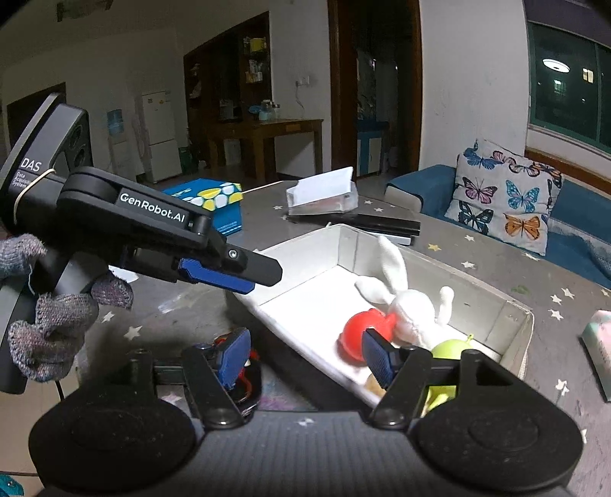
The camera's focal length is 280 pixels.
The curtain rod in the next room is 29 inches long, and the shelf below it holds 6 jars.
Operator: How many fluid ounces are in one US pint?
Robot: There are 16 US fluid ounces in one US pint.
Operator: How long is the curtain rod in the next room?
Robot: 29 inches
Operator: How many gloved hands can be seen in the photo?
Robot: There is one gloved hand, at the left edge.
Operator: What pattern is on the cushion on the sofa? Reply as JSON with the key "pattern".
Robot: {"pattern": "butterflies"}
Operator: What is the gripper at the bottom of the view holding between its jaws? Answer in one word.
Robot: Nothing
Operator: Please tell me the depth of the butterfly cushion seen at (505, 198) as seen from the camera. (Unit: metres)
Robot: 1.23
